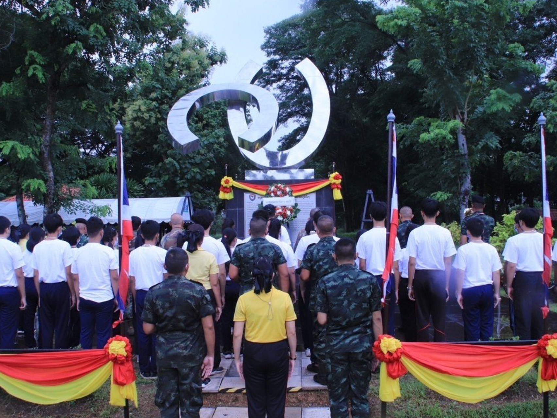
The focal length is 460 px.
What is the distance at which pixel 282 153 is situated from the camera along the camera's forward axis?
12.0 m

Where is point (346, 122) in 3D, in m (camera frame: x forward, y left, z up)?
(28.18, -4.11, 5.27)

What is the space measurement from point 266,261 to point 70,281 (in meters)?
3.01

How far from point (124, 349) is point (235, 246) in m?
2.31

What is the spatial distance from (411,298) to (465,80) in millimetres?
13308

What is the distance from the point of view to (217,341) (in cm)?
483

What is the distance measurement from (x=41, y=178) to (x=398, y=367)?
11.4 metres

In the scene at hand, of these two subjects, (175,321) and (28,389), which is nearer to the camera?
(175,321)

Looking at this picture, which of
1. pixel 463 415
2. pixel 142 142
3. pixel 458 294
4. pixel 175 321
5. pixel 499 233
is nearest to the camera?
pixel 175 321

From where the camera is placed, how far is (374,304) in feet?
11.7

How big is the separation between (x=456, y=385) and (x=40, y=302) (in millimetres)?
4582

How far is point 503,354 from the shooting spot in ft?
13.5

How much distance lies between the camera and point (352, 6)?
22.5 m

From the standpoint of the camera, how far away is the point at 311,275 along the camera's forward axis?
190 inches

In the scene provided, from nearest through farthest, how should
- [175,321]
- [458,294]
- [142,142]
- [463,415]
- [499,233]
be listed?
[175,321], [463,415], [458,294], [499,233], [142,142]

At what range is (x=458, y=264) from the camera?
524 cm

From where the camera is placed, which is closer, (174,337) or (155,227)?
(174,337)

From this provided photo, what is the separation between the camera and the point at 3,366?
429 cm

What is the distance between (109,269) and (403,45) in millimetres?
22350

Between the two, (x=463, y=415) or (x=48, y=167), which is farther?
(x=48, y=167)

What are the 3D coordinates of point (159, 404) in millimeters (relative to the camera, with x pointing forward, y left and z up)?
(3538, 910, -1500)

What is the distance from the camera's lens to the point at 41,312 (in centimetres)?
543

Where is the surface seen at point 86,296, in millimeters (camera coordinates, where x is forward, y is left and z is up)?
(4957, 2072, -947)
